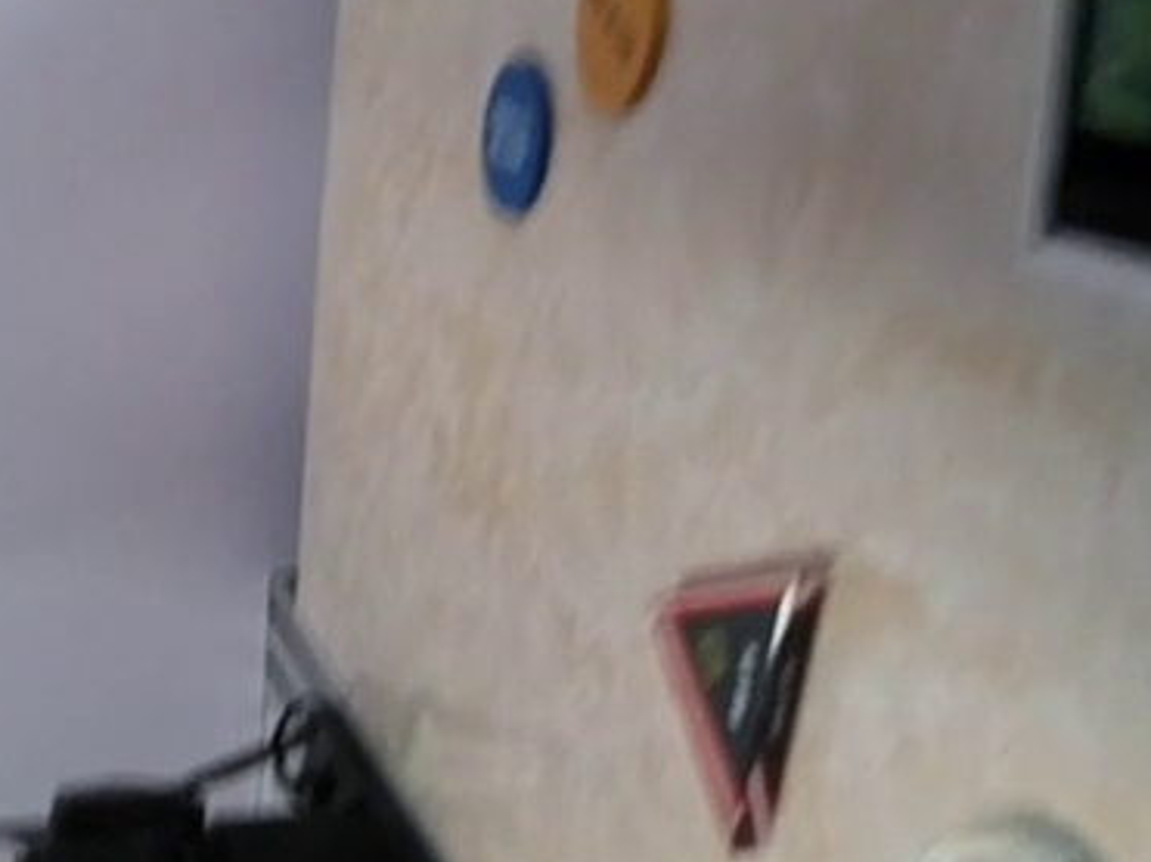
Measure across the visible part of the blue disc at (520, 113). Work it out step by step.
Actual size ~ 4.6 cm
Opposite edges: (508, 212), (527, 61)
Size in pixels = sqrt((527 - 508)**2 + (212 - 61)**2) = 152 px
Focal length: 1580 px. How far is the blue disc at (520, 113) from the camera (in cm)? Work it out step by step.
Distance from the camera = focal length * actual size / size in pixels = 1580 * 4.6 / 152 = 47.8 cm
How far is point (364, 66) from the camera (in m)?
0.622
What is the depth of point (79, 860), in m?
0.525
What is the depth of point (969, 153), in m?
0.275
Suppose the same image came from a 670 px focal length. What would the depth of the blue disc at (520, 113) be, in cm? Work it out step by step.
Distance from the camera = focal length * actual size / size in pixels = 670 * 4.6 / 152 = 20.3 cm
